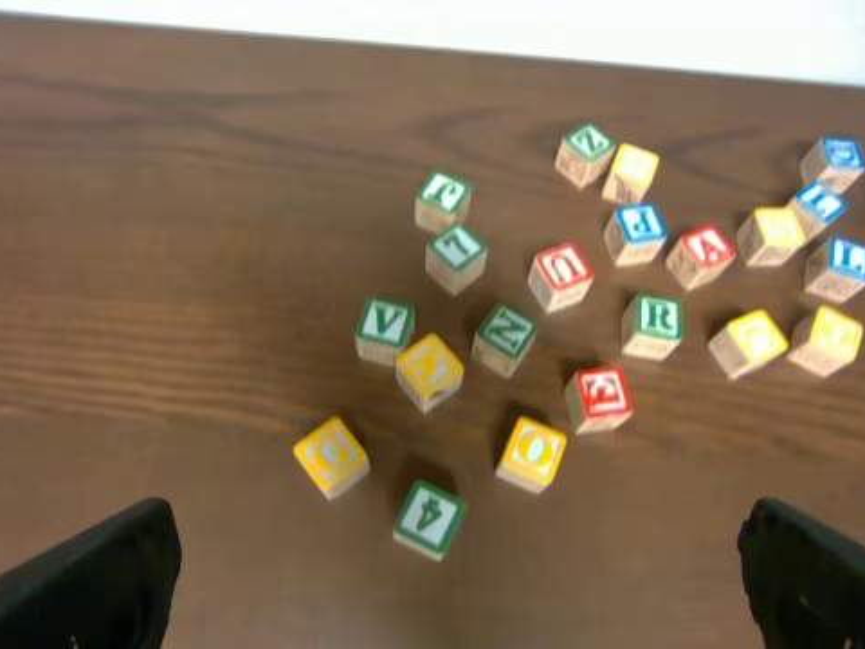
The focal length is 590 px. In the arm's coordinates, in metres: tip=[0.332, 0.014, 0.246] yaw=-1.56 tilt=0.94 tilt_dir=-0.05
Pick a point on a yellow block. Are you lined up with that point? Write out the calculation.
Yellow block: at (757, 334)
Where the gripper would land if lowered vertically: (411, 602)
Gap right in the picture: about 0.213 m
Gap up in the picture: about 0.155 m
Picture right, in the arm's axes = (cos(yaw), sin(yaw)) = (cos(-1.56), sin(-1.56)) = (0.011, -1.000)
Picture up, in the arm's axes = (-sin(yaw), cos(yaw)) = (1.000, 0.011)
Move = gap right * picture right + gap up * picture up = 0.213 * (0.011, -1.000) + 0.155 * (1.000, 0.011) = (0.157, -0.211) m
New position = tip + move = (0.332, 0.014) + (0.157, -0.211) = (0.489, -0.197) m
Distance to move = sqrt(0.157^2 + (-0.211)^2) = 0.263 m
Lined up (within 0.02 m)? 0.263 >= 0.02, so no
